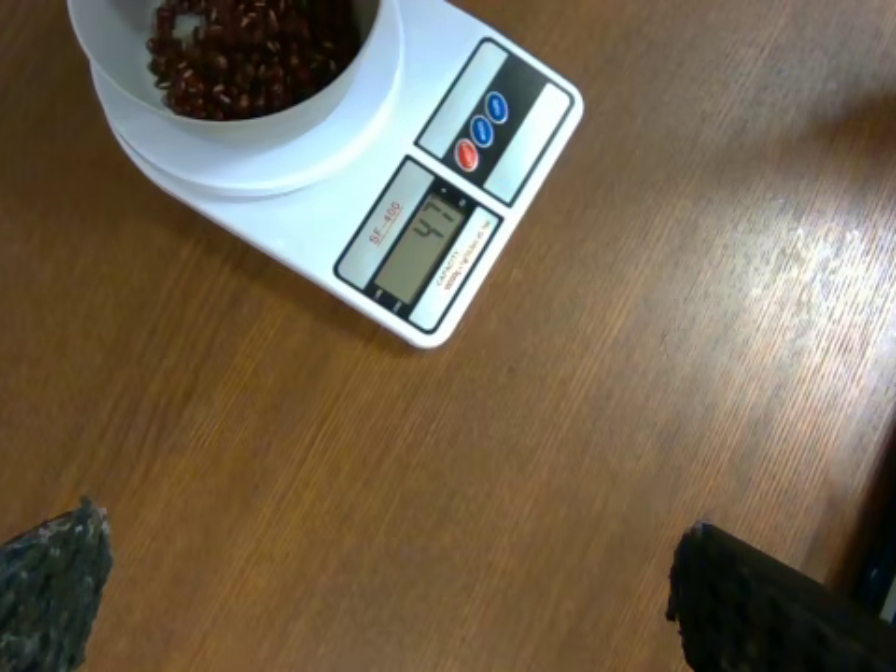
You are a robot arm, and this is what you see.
Q1. Under 20 inches from my fingertips to the scale near (x=381, y=202)? (yes/no)
A1. yes

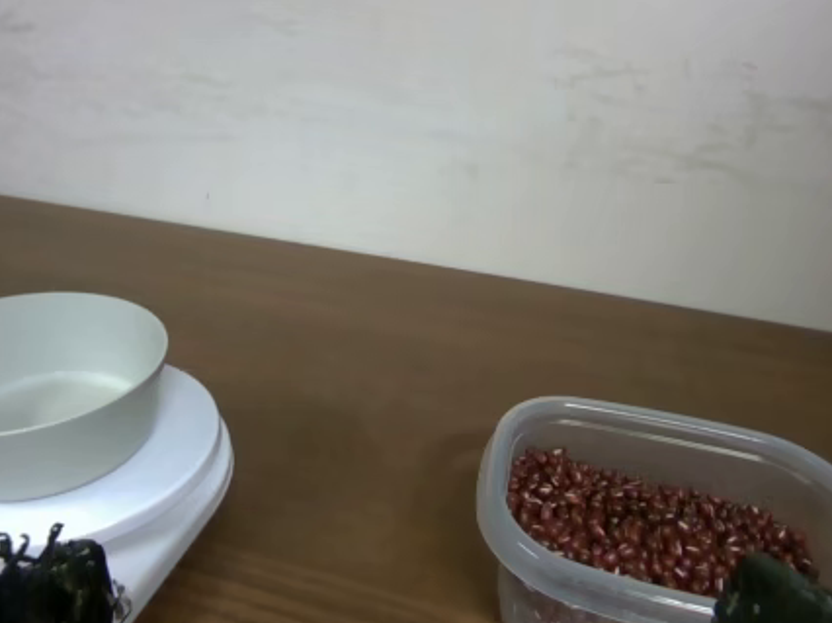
Q2. Under 30 inches from my fingertips to the round white bowl near (x=6, y=389)? (yes/no)
A2. yes

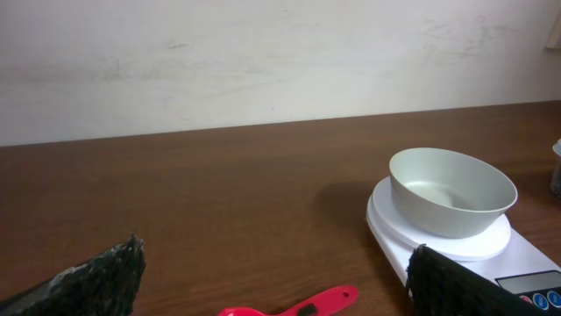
Q3. Under 20 inches from my fingertips to the bowl near (x=454, y=193)? (yes/no)
A3. yes

